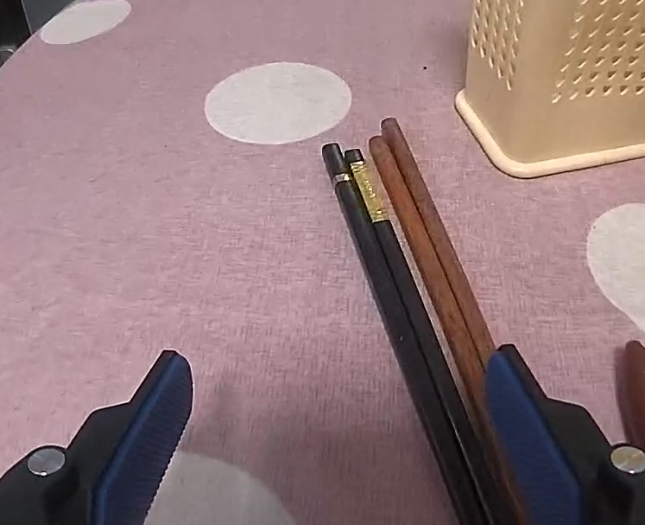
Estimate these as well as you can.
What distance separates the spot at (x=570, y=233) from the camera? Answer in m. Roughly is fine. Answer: 0.19 metres
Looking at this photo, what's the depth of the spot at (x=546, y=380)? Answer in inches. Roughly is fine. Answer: 6 inches
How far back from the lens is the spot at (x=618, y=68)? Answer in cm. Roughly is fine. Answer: 17 centimetres
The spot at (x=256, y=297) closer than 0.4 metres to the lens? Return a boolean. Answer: true
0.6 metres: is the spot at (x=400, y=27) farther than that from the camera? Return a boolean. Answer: false
